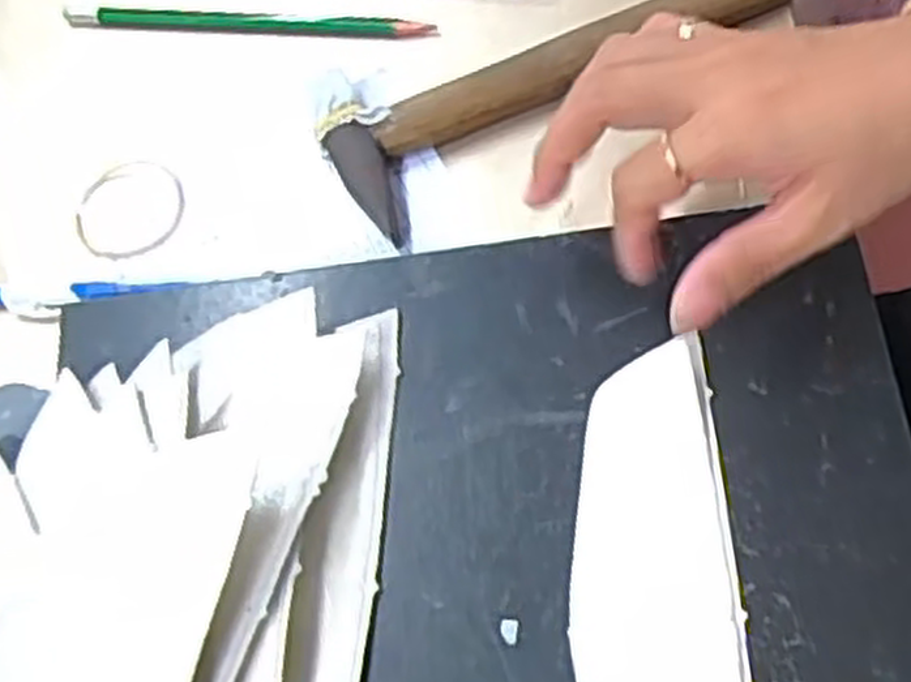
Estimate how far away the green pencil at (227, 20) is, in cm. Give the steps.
Edge pixels: (63, 15), (435, 32)
True size parallel to the image plane: about 17.0 cm
Size in pixels = sqrt((435 - 63)^2 + (32 - 15)^2) = 372 px
Focal length: about 1020 px
Distance from the camera = focal length * true size / size in pixels = 1020 * 17.0 / 372 = 46.6 cm
